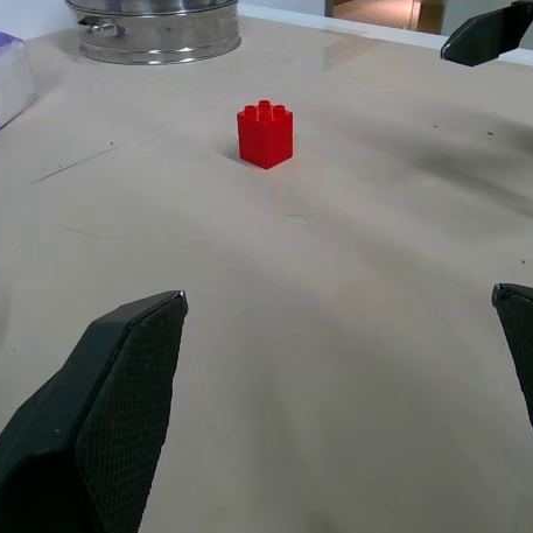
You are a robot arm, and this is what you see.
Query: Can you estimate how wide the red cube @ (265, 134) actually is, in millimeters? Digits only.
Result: 41
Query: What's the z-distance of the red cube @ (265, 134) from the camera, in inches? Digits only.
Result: 13.0
